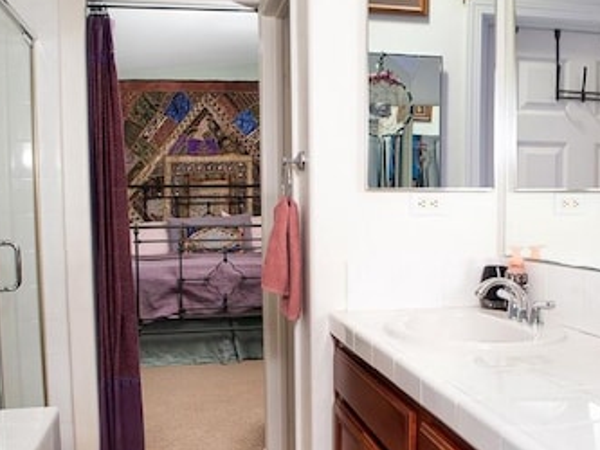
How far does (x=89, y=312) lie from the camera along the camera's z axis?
282 centimetres

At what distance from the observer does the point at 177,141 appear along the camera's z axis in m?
6.87

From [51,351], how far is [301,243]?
56.2 inches

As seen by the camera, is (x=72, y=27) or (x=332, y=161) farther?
(x=72, y=27)

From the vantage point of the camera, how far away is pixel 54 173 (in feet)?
9.12

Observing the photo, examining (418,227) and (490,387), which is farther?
(418,227)

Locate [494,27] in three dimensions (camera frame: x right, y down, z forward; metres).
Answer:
(0.63, -0.64, 2.04)

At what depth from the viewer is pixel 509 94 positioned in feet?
6.67

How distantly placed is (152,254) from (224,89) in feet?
6.62

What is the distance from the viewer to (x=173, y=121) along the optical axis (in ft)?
22.5

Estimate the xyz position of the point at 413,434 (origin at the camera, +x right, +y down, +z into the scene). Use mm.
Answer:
(238, 439, 1273)

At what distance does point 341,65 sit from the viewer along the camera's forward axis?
1.93 m

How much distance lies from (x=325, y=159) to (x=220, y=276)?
316 cm

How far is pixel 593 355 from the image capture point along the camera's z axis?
1.35m

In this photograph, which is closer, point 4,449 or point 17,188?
point 4,449

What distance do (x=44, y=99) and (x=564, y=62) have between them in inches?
82.7

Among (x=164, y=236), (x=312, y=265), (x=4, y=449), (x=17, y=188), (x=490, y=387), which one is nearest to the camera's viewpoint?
(x=490, y=387)

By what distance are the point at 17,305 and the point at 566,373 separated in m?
2.15

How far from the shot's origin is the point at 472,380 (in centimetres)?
115

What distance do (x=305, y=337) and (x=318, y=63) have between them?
86cm

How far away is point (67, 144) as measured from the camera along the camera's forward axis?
2.79 m

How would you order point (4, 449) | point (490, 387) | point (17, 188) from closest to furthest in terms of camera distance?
point (490, 387)
point (4, 449)
point (17, 188)

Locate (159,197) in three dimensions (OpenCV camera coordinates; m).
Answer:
(-1.51, -0.29, 6.84)
